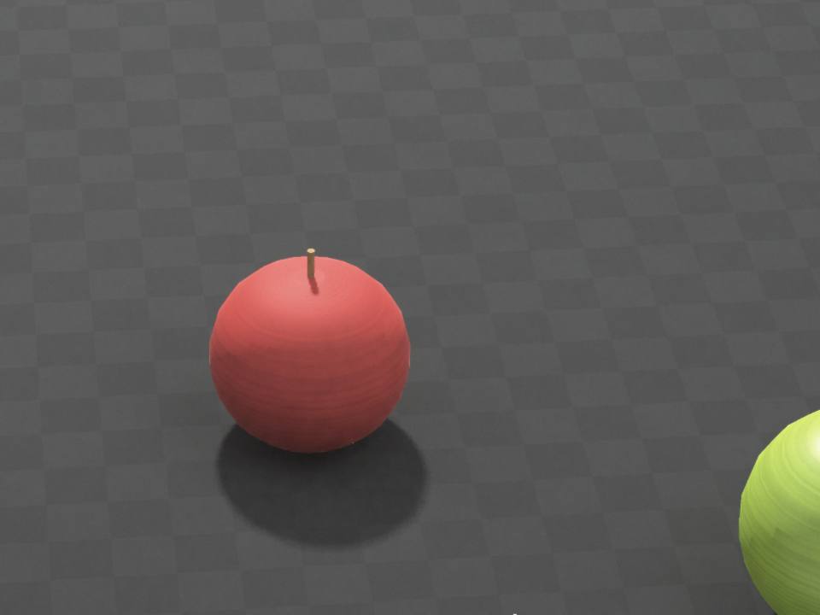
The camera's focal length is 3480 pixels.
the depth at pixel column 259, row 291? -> ~115.3 centimeters
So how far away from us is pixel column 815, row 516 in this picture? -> ~105.8 centimeters
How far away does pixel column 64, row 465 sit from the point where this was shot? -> ~116.9 centimeters
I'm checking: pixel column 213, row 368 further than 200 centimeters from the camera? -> No
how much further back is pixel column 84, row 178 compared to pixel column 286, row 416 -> ~17.8 centimeters
